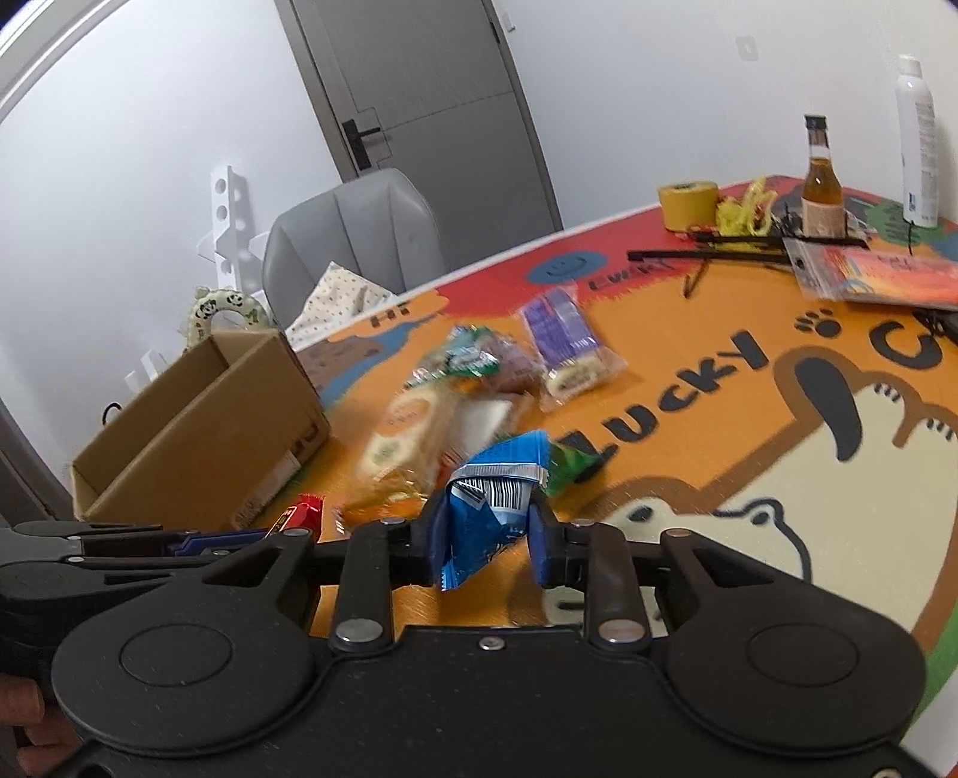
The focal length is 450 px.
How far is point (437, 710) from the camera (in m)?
0.043
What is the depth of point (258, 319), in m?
1.553
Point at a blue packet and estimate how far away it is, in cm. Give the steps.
Location: (490, 490)
Opposite edges: (459, 468), (515, 539)
Apparent span = sqrt((515 - 459)^2 + (539 - 468)^2) = 90 px
Actual span ≈ 2.8 cm
Distance = focal length * actual span / apparent span = 450 * 2.8 / 90 = 14.0 cm
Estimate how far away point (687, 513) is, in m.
0.201
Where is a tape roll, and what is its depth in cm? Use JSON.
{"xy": [690, 203], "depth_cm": 46.2}
